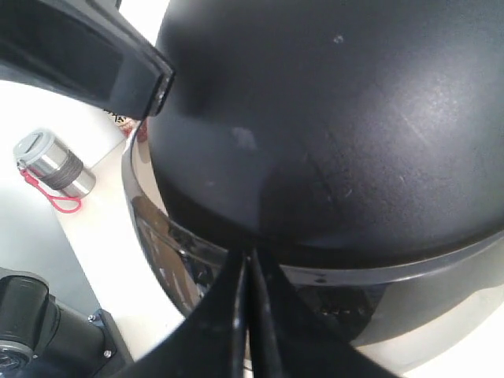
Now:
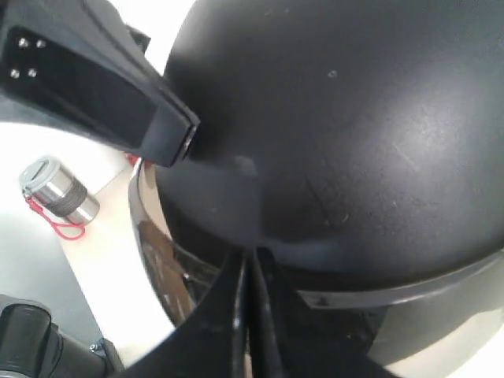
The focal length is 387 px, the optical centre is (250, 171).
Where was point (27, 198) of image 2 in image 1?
[22, 171]
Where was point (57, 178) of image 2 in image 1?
[52, 151]
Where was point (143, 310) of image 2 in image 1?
[140, 282]
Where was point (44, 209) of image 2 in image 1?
[39, 181]
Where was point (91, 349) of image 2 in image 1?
[89, 319]
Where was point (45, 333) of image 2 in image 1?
[42, 304]
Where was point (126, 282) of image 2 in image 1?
[123, 255]
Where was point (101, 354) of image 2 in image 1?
[99, 324]
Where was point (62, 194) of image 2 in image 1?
[57, 167]
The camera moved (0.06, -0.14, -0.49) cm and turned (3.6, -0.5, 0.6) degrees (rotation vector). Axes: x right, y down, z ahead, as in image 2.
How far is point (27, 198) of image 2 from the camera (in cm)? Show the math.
Same point in image 1: (22, 171)
Lens distortion: small
Without the rotation = (22, 171) rotated by (-3.6, 0.5, -0.6) degrees = (26, 198)
Parallax in x = 26 - 27 = -1 px, too small to triangulate
Estimated depth ≈ 77.0 cm
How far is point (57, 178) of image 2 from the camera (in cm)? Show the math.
Same point in image 1: (52, 151)
Lens distortion: small
Without the rotation = (52, 151) rotated by (-3.6, 0.5, -0.6) degrees = (56, 177)
Parallax in x = 56 - 57 = -1 px, too small to triangulate
Estimated depth ≈ 76.4 cm
